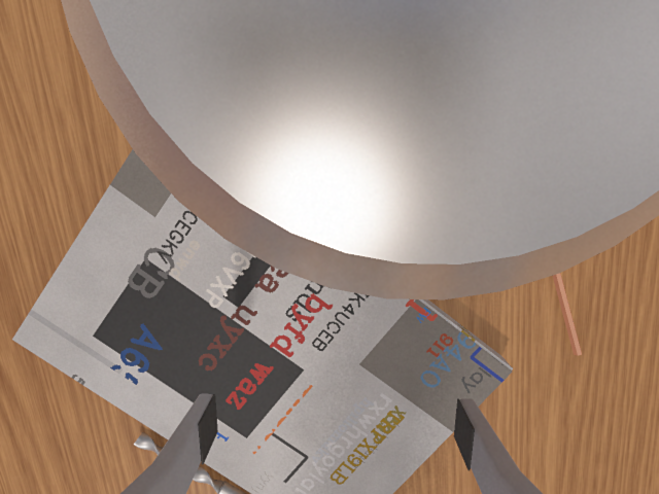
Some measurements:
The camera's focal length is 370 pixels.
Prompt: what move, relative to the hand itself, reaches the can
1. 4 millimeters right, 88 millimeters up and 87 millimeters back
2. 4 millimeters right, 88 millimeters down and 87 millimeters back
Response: 1

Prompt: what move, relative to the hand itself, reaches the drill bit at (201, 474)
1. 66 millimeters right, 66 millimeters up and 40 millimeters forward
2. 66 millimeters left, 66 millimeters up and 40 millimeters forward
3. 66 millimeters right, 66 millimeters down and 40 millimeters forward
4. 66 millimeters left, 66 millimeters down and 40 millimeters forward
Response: 4

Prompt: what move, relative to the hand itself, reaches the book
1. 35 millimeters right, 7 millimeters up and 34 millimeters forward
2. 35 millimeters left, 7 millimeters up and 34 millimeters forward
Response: 2

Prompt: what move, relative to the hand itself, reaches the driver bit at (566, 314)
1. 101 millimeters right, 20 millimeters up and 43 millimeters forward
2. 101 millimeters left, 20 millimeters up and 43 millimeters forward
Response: 1

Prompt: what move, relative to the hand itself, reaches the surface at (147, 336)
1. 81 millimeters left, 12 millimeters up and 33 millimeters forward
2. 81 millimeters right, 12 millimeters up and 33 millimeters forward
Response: 1

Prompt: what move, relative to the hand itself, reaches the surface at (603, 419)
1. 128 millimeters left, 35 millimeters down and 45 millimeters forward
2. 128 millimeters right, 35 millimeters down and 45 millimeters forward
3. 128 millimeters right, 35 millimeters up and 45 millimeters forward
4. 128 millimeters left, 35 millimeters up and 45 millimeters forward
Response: 2

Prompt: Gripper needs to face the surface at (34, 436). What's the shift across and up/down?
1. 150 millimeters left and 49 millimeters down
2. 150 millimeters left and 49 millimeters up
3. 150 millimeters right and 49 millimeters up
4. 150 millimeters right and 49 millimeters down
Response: 1

